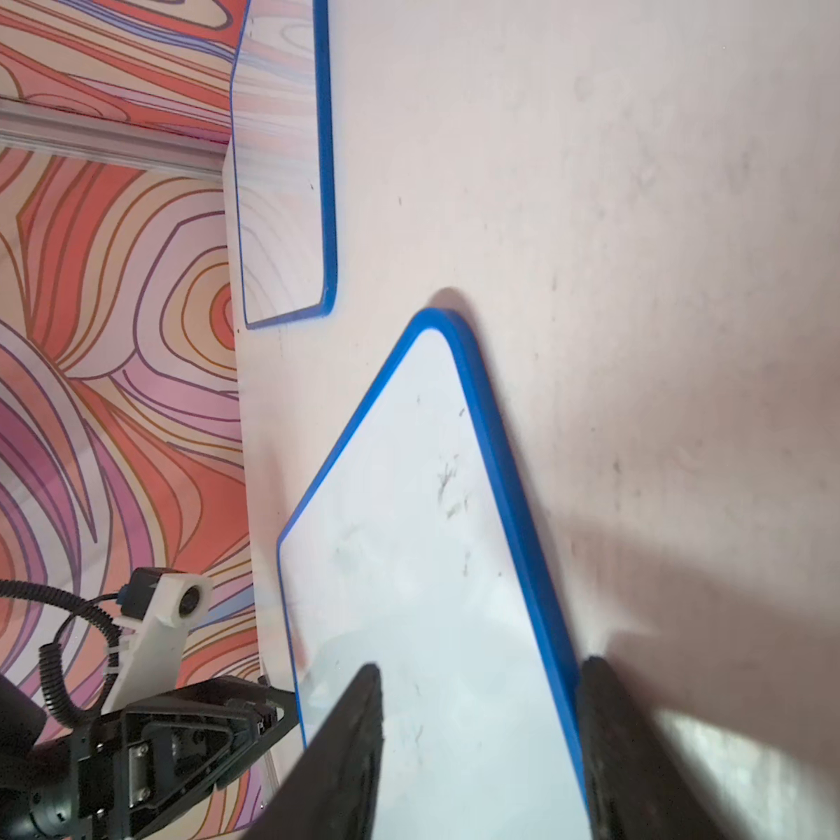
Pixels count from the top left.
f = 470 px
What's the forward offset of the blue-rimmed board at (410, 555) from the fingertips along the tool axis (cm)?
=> 7.1
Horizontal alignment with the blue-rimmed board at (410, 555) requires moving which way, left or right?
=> left
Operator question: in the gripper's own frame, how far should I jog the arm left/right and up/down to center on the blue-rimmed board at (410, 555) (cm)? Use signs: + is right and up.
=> -2.8, -3.1
